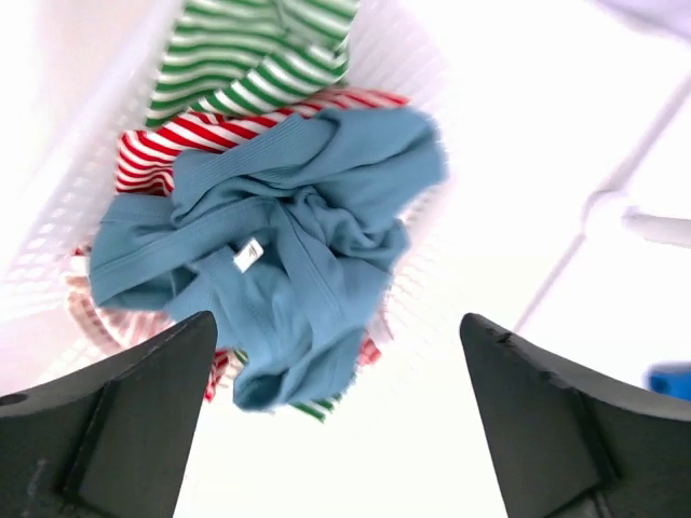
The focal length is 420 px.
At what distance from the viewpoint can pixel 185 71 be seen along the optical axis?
0.710 ft

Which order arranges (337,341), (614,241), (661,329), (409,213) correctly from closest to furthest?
(337,341) → (409,213) → (614,241) → (661,329)

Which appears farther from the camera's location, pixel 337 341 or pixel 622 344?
pixel 622 344

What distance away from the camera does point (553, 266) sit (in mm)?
409

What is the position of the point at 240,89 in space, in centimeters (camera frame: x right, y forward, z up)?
(-5.4, 21.1, 8.8)

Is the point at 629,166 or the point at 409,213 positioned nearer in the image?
the point at 409,213

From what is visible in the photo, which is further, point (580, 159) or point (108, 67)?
point (580, 159)

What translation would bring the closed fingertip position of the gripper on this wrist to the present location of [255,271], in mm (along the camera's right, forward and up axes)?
(-49, 84, 15)

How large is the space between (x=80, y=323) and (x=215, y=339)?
0.662 feet

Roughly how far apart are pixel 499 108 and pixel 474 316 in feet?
0.972

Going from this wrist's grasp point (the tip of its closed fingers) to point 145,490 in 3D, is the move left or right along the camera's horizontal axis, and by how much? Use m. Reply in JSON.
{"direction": "left", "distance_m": 0.044}

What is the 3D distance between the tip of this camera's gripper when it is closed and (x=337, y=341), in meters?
0.153

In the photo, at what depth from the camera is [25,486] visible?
0.061 meters

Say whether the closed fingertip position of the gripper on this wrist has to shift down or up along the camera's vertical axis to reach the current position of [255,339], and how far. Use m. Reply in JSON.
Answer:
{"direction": "down", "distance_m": 0.026}

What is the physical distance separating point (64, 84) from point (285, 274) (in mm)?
222

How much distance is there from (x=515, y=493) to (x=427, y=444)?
341 millimetres

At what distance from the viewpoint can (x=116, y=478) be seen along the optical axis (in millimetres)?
82

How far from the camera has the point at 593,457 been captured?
2.80 inches

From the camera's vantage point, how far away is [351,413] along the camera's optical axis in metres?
0.394

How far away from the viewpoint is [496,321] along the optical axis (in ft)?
1.343

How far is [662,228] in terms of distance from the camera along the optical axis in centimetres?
34.5

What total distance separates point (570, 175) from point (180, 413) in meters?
0.403

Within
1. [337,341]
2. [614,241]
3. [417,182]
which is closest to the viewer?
[417,182]

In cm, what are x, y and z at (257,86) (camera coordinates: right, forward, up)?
(-4.5, 20.9, 8.8)

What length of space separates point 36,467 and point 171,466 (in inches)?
2.06

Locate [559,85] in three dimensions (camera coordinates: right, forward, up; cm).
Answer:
(19.4, 37.9, 16.1)

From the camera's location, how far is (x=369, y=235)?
272 millimetres
